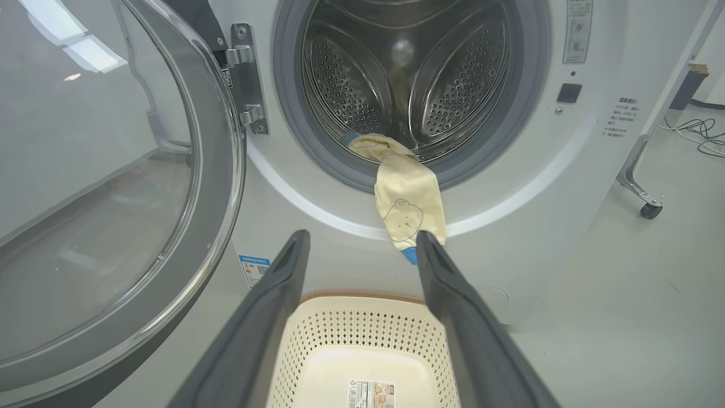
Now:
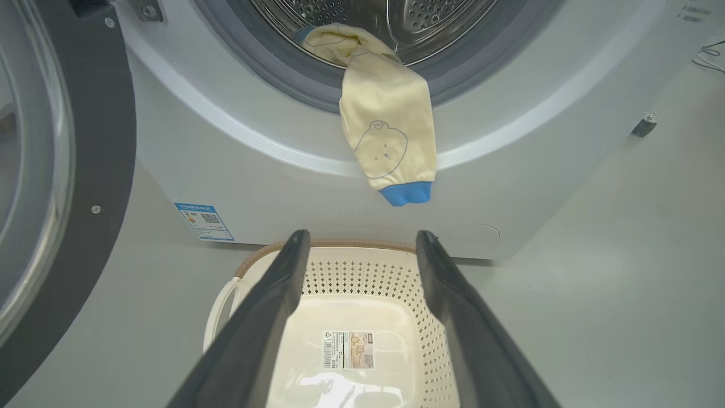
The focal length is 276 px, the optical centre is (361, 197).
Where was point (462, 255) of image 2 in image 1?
hidden
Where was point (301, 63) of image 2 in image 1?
[350, 160]
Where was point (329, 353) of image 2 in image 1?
[353, 400]
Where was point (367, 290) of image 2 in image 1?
[390, 344]
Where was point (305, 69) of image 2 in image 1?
[352, 164]
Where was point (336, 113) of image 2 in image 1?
[372, 193]
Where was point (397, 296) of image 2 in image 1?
[417, 351]
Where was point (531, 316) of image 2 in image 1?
[546, 381]
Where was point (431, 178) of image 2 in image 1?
[443, 243]
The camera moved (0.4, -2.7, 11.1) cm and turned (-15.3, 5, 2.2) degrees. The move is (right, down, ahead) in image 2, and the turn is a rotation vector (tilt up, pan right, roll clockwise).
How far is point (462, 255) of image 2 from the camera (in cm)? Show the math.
Same point in image 1: hidden, so can't triangulate
Depth ≈ 50.7 cm
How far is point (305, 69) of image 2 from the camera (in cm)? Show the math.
Same point in image 1: (352, 164)
Lens distortion: small
Without the rotation = (352, 164) rotated by (15.3, -5, -2.2) degrees = (323, 85)
Disparity in x = 323 - 305 = 18 px
Pixels from centre = 323 - 361 = -38 px
Depth = (focal length · move right - pixels from centre · move ahead) / disparity = (276 · 0.4 - (-38) · 11.1) / 18 = (110.4 - (-421.8)) / 18 = 532.2 / 18 = 29.6 cm
